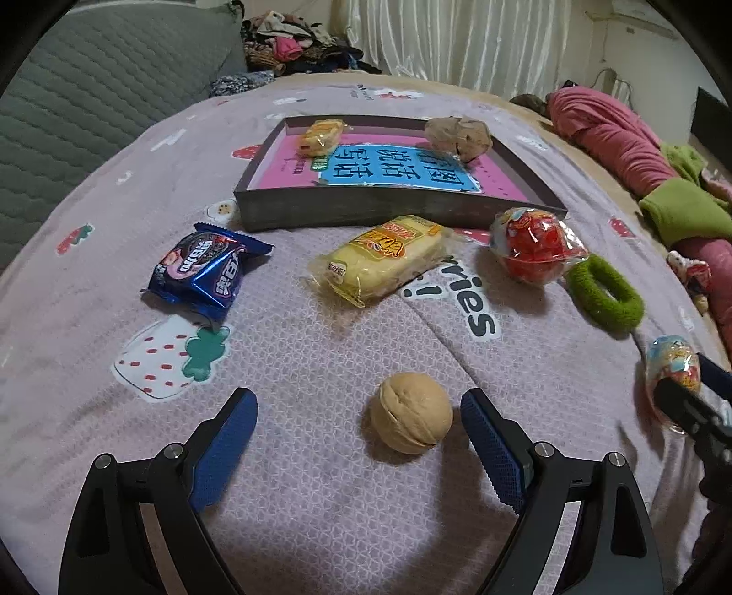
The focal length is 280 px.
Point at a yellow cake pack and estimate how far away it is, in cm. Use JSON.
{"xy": [382, 259], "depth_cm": 15.2}
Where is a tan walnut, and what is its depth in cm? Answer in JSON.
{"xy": [411, 413], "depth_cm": 10.0}
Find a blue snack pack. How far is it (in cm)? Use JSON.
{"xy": [208, 270], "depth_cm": 14.3}
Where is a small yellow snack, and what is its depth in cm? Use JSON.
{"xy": [323, 135], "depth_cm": 28.1}
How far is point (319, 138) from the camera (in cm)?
27.8
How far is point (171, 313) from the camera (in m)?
0.14
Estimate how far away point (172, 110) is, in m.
0.58
